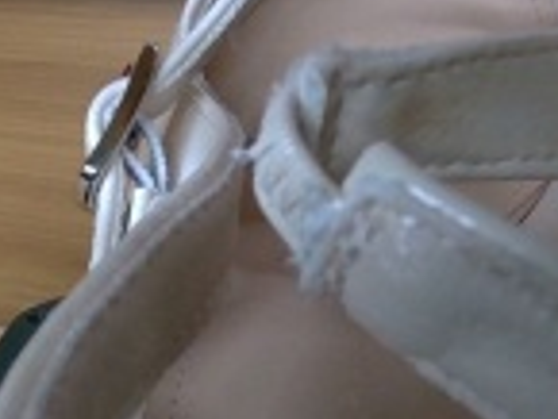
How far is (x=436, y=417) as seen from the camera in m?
0.115

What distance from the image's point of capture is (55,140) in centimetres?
21.0

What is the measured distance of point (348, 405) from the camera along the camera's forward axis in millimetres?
120

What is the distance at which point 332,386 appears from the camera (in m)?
0.124

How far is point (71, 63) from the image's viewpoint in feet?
0.763

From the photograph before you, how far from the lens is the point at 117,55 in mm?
232

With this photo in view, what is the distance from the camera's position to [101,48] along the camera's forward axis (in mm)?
236
